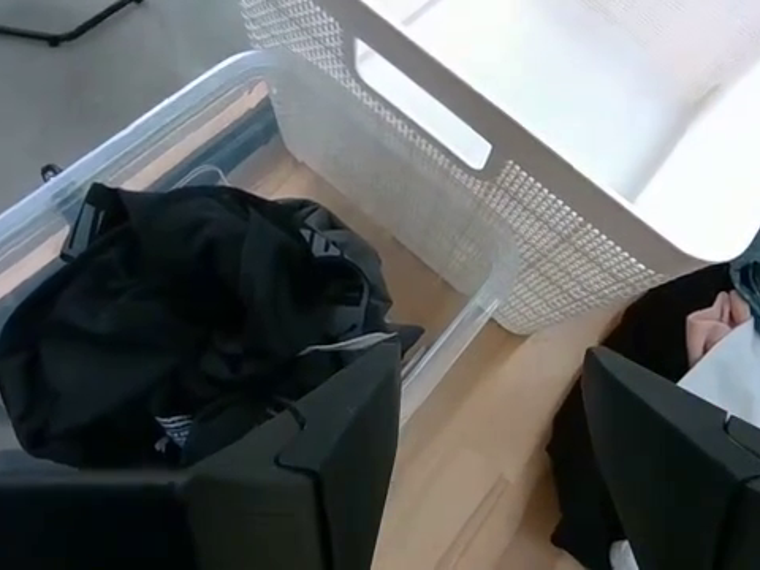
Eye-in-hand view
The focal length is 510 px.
sideways move to the crumpled black fabric garment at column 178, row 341 = left: 12.3 cm
axial distance tip to the crumpled black fabric garment = 9.3 cm
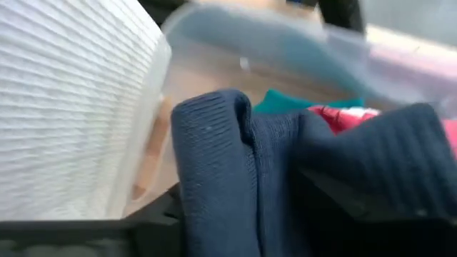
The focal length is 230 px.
sideways move to the dark blue knit cloth at column 236, row 164 = left: 0.9 cm
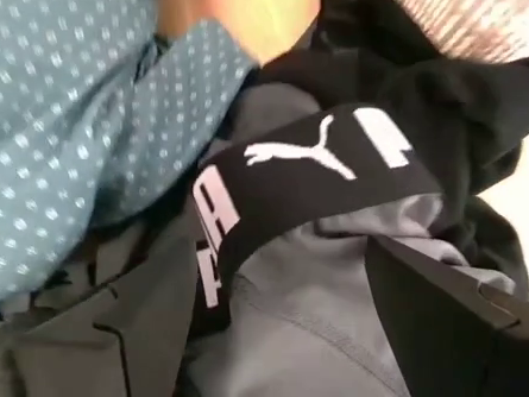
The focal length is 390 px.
sideways move to the printed waistband at column 303, row 165 = right: 0.5 cm
